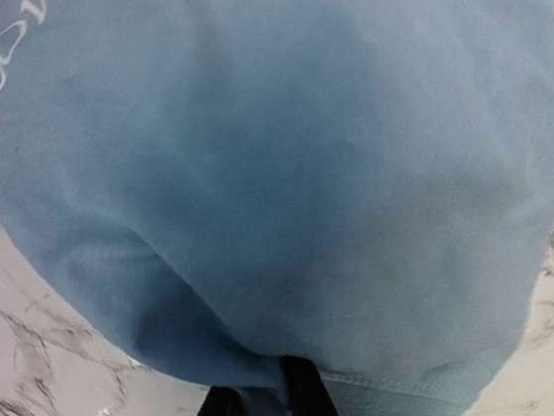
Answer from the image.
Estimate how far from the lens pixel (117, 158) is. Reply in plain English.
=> Depth: 0.108 m.
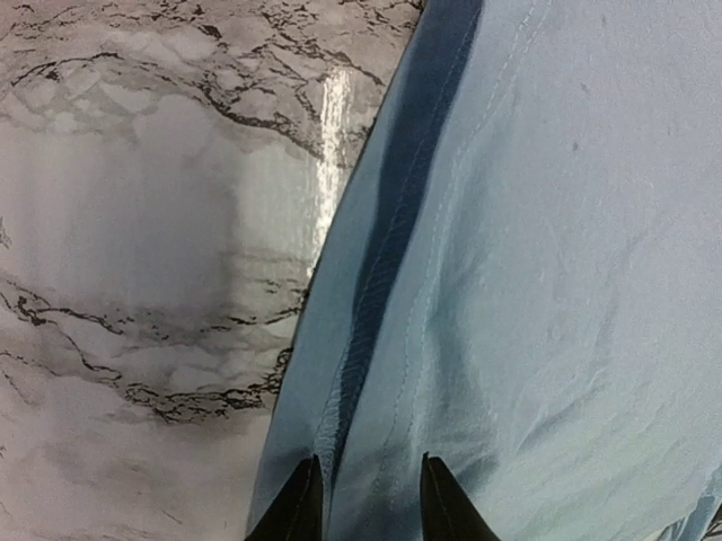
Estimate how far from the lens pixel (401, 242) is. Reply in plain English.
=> Depth: 0.095 m.
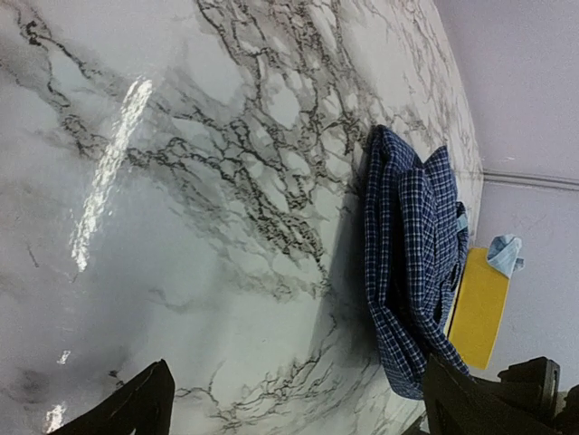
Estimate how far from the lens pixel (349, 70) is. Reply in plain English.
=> Depth: 0.190 m.
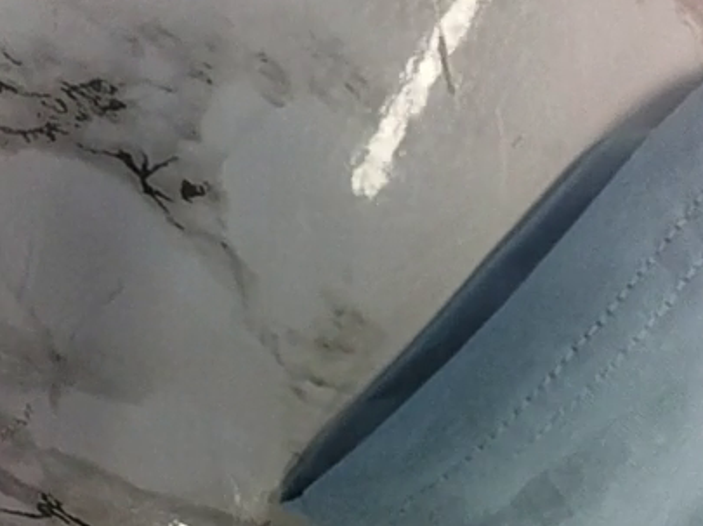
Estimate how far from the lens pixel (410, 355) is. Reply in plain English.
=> Depth: 0.100 m.
